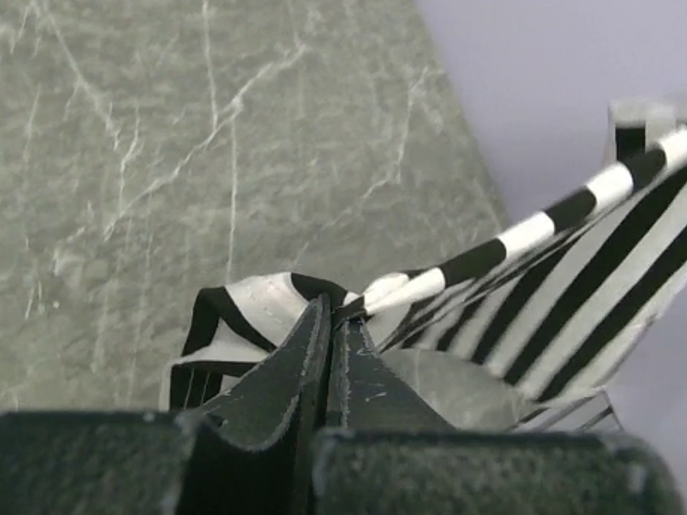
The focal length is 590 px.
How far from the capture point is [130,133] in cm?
54.3

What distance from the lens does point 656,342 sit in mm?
726

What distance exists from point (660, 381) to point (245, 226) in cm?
55.7

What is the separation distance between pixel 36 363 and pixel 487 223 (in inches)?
22.20

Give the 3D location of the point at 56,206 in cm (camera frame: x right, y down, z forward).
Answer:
(-23.6, -4.2, 48.3)

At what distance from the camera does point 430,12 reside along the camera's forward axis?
89.7 centimetres

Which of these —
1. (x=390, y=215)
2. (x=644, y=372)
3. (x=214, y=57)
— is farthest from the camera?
(x=644, y=372)

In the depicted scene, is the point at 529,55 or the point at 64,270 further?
the point at 529,55

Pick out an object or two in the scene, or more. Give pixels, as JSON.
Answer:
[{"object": "striped cloth", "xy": [602, 250]}]

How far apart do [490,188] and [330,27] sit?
0.309 meters

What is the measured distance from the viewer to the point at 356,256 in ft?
2.105

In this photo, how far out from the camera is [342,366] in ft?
0.331

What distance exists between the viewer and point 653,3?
649mm

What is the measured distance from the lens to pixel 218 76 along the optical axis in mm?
623

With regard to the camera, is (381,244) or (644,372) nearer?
(381,244)

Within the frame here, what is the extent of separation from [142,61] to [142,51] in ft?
0.042

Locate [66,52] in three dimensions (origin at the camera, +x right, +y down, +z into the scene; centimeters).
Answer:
(-25.4, -18.8, 53.6)

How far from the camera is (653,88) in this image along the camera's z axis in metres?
0.664
